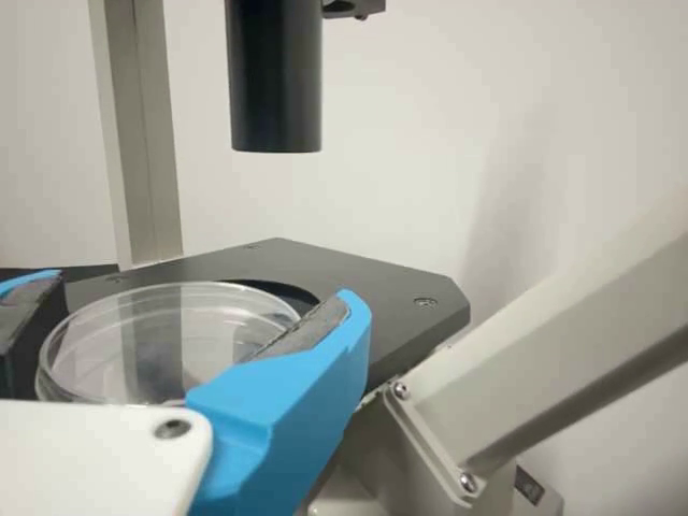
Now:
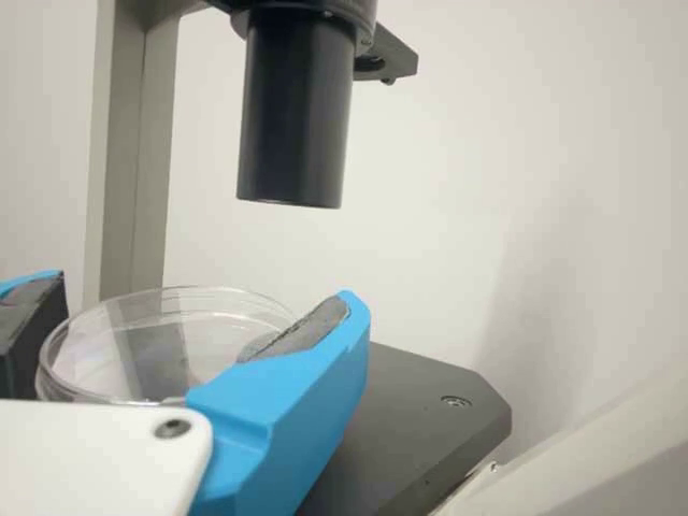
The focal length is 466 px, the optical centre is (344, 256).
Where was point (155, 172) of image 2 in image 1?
[166, 189]
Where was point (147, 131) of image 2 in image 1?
[157, 155]
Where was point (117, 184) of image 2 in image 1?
[136, 202]
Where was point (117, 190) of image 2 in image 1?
[137, 207]
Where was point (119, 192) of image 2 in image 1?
[139, 209]
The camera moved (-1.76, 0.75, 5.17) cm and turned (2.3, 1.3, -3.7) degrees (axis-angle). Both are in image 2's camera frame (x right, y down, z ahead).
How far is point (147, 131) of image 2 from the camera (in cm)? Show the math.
Same point in image 1: (157, 155)
Lens distortion: small
With the camera's turn undone = (157, 155) rotated by (-2.3, -1.3, 3.7) degrees = (153, 161)
Disparity in y = 161 - 131 = 30 px
Pixels from centre = 161 - 256 = -95 px
Depth = (focal length * move down - pixels from centre * move ahead) / disparity = (466 * 0.75 - (-95) * 5.17) / 30 = (349.5 - (-491.15)) / 30 = 840.65 / 30 = 28.0 cm
